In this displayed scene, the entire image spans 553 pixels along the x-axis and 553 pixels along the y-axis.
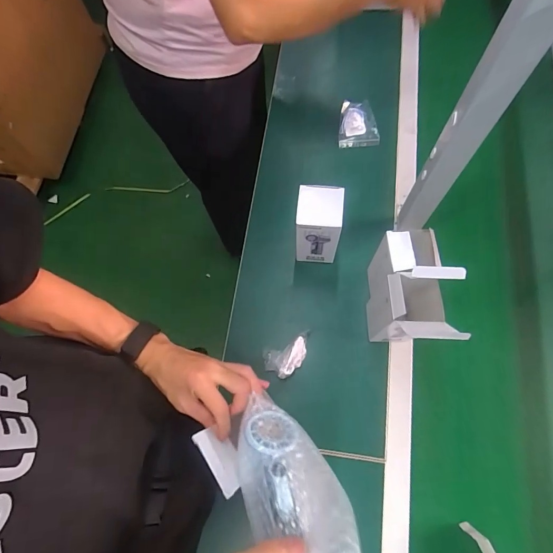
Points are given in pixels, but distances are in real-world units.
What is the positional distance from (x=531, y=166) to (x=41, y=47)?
159.5 centimetres

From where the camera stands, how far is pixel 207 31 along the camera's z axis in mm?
625

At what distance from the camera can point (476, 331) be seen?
2.447ft

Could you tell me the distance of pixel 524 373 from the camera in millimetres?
687

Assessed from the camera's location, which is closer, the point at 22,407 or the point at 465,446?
the point at 22,407

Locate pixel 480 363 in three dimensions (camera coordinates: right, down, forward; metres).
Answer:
(0.420, 0.178, 0.735)

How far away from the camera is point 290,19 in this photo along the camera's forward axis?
19.95 inches

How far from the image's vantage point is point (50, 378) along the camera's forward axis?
0.920ft

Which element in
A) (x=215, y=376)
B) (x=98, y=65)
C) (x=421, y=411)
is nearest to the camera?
(x=215, y=376)

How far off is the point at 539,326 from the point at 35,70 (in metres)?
1.803

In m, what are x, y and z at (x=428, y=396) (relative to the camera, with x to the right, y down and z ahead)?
(0.323, 0.256, 0.761)

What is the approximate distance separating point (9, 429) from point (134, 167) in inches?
69.00

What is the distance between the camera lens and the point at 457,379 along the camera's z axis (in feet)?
2.452

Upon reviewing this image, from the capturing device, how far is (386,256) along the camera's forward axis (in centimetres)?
57.9

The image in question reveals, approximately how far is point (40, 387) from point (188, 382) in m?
0.158

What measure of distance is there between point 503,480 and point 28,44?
6.111 ft

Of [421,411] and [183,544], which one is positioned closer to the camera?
[183,544]

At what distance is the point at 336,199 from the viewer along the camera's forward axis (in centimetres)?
57.6

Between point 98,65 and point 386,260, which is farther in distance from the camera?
point 98,65

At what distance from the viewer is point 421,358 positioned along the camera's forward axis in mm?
789

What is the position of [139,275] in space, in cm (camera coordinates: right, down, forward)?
(-54.5, -0.6, 145.3)

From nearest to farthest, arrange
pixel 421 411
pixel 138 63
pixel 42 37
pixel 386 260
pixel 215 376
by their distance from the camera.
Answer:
pixel 215 376 < pixel 386 260 < pixel 138 63 < pixel 421 411 < pixel 42 37

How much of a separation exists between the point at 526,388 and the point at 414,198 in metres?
0.428
